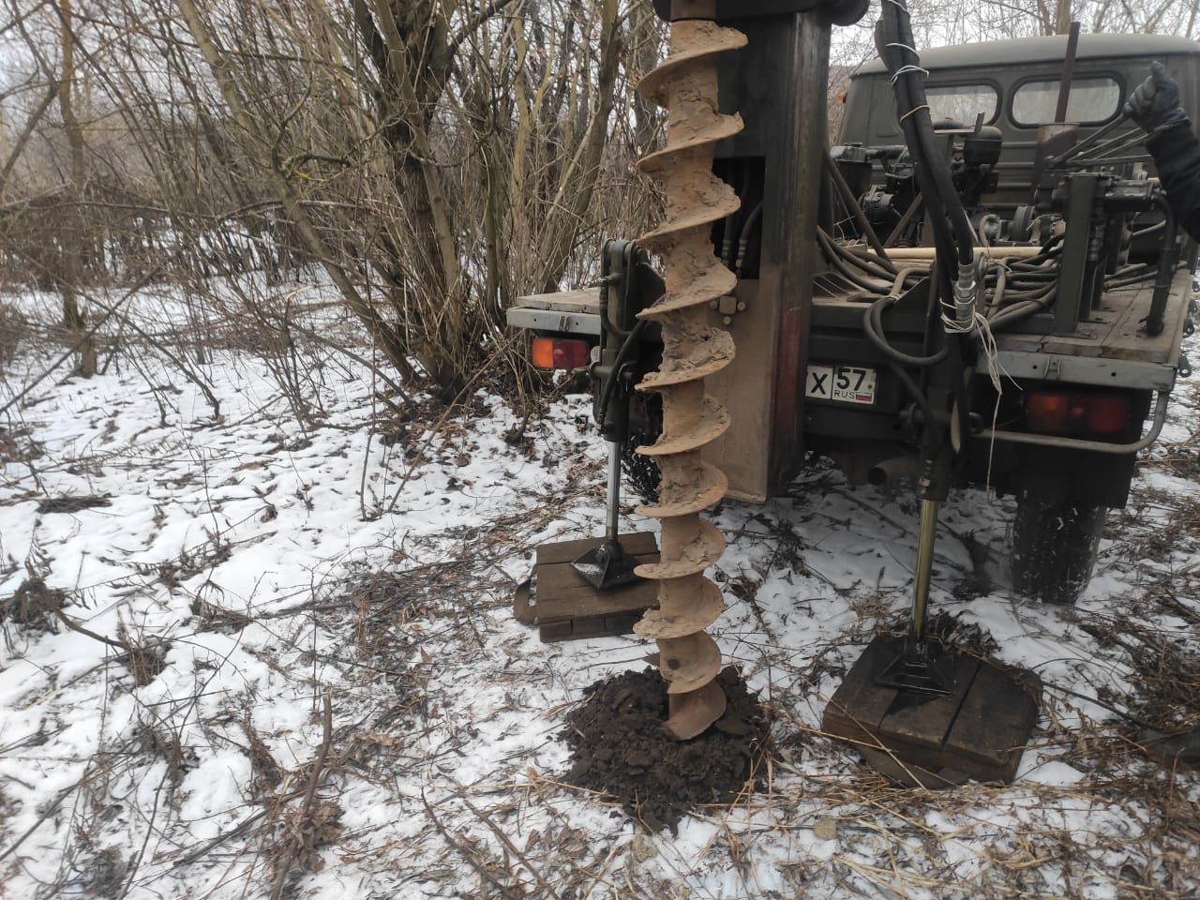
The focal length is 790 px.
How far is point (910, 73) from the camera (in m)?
1.871
